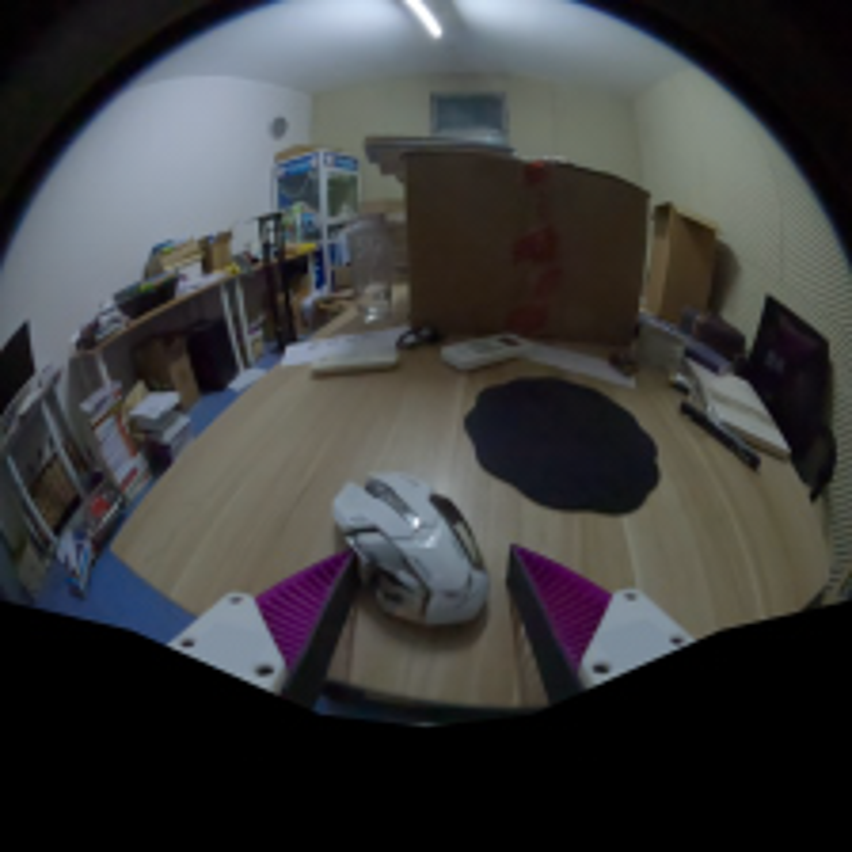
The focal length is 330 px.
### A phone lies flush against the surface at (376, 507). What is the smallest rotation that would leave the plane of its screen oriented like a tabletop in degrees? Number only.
11

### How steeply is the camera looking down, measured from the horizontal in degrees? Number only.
35

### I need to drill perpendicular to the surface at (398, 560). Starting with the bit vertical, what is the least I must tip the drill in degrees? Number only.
31

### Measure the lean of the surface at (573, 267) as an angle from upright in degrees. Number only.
2

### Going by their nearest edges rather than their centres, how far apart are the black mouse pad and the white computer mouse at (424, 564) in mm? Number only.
80

